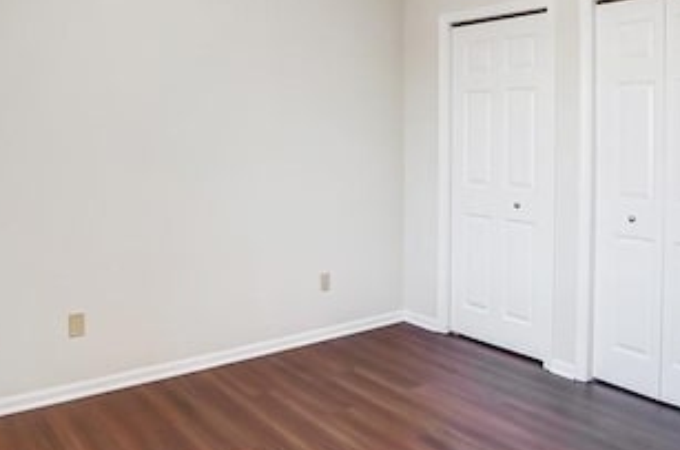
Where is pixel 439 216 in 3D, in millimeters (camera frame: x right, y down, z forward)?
(668, -77, 4443)

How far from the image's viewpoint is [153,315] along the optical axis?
3735 millimetres

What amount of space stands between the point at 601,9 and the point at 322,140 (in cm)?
183

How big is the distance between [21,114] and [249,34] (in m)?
1.33

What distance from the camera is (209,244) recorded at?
12.7ft

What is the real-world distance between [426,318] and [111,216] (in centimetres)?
221

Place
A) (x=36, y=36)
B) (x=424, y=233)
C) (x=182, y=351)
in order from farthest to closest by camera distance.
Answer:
(x=424, y=233) → (x=182, y=351) → (x=36, y=36)

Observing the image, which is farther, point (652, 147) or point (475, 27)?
point (475, 27)

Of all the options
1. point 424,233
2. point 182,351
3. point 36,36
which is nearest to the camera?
point 36,36

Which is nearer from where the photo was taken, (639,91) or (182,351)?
(639,91)

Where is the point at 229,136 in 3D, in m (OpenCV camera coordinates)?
(-0.65, -0.53, 3.85)

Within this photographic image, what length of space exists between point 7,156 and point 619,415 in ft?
10.4

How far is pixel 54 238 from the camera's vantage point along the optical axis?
3384mm

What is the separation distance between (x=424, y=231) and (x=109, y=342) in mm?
2110

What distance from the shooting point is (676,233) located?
3215 mm

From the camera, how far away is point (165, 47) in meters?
3.56

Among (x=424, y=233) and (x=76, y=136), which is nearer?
(x=76, y=136)

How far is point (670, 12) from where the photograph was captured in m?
3.07

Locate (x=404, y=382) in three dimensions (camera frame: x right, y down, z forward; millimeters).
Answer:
(347, 820, 3685)

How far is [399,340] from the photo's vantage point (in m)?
4.38

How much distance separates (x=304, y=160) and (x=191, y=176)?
760 mm

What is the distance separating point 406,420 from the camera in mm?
3236

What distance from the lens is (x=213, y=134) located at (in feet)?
12.4
